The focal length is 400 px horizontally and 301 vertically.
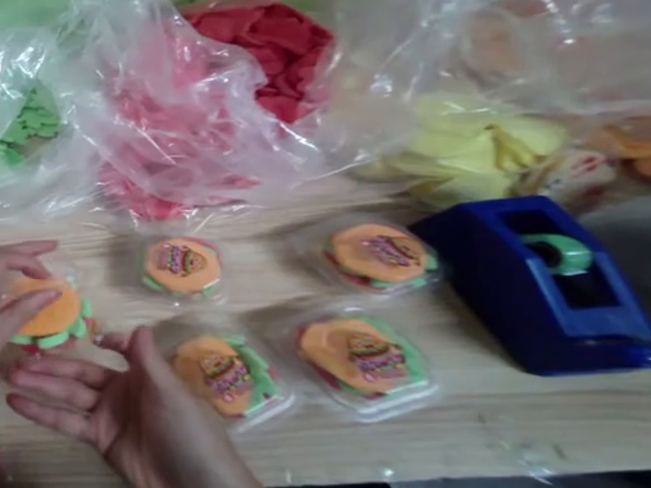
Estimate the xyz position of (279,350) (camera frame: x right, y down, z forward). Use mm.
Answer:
(-27, 108, 383)

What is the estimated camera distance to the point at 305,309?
1.396 ft

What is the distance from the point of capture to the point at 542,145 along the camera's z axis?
1.714ft

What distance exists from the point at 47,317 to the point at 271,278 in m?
0.218

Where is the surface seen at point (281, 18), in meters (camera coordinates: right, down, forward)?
(-0.013, -0.328, 0.502)

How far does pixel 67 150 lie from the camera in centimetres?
31.3

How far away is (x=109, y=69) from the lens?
11.95 inches

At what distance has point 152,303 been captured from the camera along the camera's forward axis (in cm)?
37.6

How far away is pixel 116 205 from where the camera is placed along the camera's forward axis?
37.5 centimetres

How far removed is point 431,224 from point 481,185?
0.208ft

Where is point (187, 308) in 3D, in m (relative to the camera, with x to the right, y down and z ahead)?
(-0.092, 0.081, 0.388)

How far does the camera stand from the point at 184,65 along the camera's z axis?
29.6cm

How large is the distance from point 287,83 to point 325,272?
0.251 metres

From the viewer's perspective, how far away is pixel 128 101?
0.332m

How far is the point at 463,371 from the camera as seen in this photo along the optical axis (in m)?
0.457
